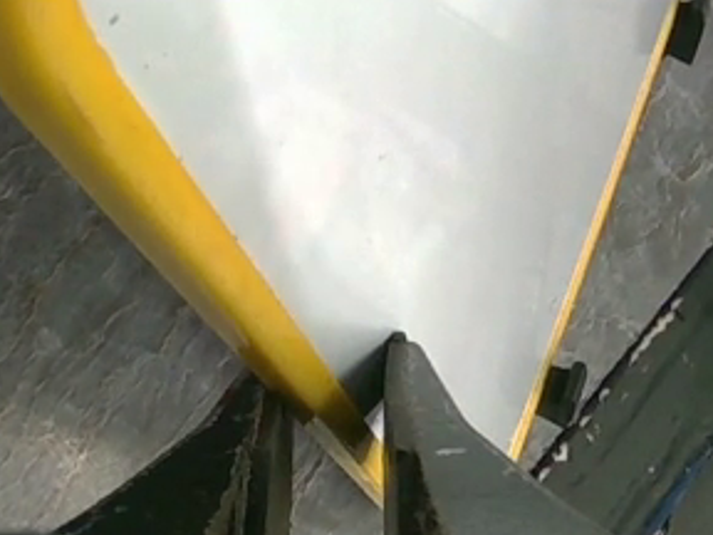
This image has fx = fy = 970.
Query: Can you tell how far the spot at pixel <21, 241> is from the camera? I need it in mm.
Result: 226
Query: Need to know the nearer one: the spot at pixel <389, 239> or the spot at pixel <550, 50>.
Result: spot at pixel <389, 239>
Query: How much further from the camera does the spot at pixel <449, 1> appear to be than the spot at pixel <152, 87>? I need it in mm.
Result: 58
Query: I'd like the distance from the camera to the spot at pixel <65, 90>. I need it in mm.
Result: 66
Query: What's the distance from my viewpoint to the spot at pixel <273, 347>? I need it in mm.
Result: 110
